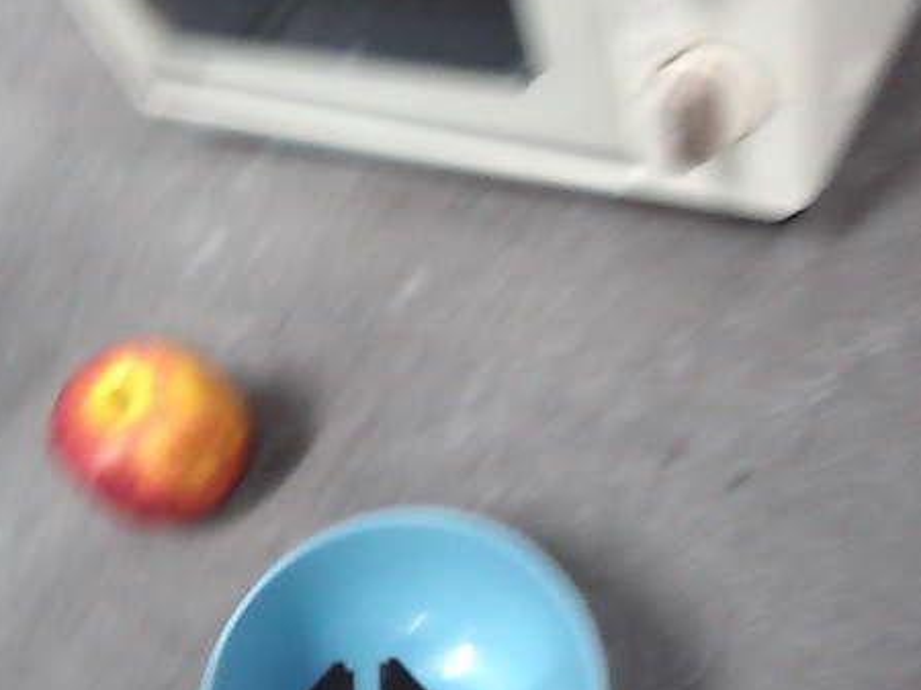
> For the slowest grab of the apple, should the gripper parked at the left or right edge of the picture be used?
right
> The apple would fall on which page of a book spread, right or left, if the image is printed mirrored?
right
